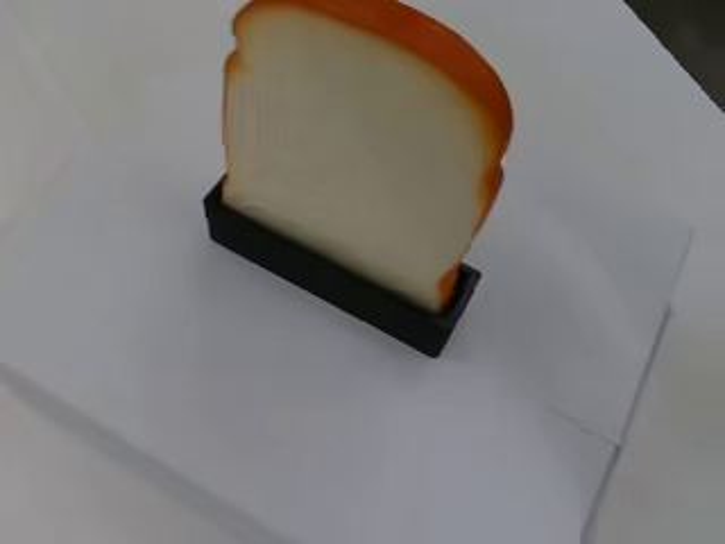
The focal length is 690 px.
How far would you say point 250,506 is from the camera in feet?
0.999

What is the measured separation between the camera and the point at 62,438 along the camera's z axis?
335 millimetres

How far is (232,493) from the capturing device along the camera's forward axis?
0.307m

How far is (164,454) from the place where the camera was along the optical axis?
1.032 feet

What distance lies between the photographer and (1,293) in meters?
0.341

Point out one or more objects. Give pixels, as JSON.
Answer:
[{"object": "bread", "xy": [363, 146]}]

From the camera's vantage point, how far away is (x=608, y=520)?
0.342m

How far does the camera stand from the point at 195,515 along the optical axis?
319 millimetres

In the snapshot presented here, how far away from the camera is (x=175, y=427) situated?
31.8 cm
